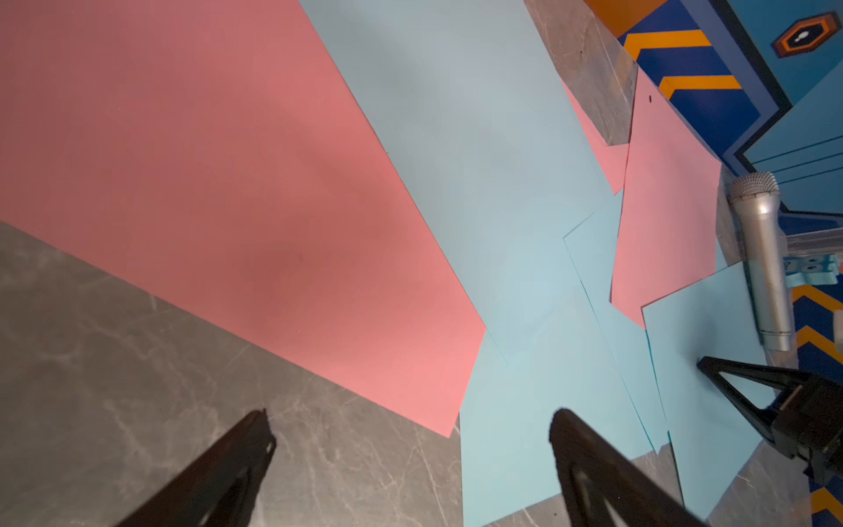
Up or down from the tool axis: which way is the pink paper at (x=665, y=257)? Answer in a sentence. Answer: For pointing at the pink paper at (x=665, y=257), the required vertical shift in the gripper frame is down.
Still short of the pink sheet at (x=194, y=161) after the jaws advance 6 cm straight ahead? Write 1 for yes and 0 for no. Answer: 1
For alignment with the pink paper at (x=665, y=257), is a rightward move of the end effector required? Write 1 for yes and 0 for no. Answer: 1
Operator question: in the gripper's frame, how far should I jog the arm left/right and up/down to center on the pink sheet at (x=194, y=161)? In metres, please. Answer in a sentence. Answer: In the gripper's frame, pointing the fingers straight at the pink sheet at (x=194, y=161) calls for a shift of 0.104 m to the left and 0.063 m up.
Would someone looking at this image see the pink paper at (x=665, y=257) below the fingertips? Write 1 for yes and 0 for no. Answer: 0.
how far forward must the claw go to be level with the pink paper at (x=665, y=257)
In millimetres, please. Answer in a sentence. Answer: The forward offset of the pink paper at (x=665, y=257) from the gripper's fingertips along the gripper's pointing direction is 236 mm.
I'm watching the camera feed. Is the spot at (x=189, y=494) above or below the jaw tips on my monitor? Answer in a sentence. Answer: In the camera image, the spot at (x=189, y=494) is below the jaw tips.
